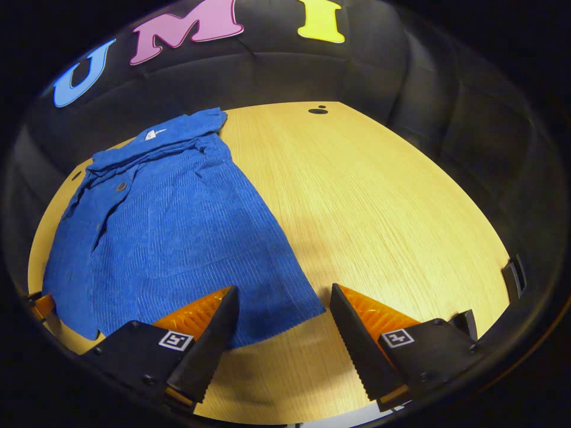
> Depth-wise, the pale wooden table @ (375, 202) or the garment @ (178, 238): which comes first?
the garment
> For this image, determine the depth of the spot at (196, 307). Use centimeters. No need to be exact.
10 centimeters
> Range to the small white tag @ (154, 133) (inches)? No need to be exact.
16 inches
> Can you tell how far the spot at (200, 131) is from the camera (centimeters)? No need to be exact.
31 centimeters
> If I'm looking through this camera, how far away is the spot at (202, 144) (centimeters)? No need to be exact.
29 centimeters
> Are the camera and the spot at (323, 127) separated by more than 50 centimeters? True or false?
false
